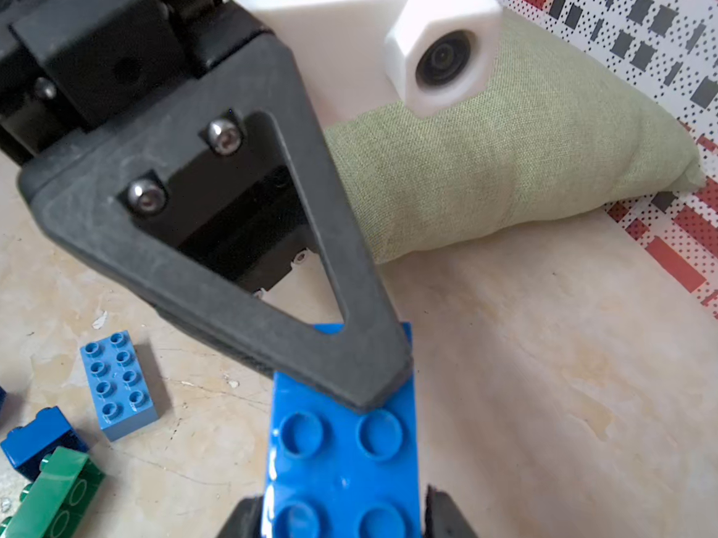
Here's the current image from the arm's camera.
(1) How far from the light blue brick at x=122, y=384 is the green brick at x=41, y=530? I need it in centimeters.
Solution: It's about 8.7 centimetres.
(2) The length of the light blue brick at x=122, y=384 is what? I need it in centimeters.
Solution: close to 6.8 centimetres
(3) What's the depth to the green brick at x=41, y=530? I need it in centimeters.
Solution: That's 21.3 centimetres.
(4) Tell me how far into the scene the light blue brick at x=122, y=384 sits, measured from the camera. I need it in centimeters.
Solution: Depth: 27.9 centimetres.
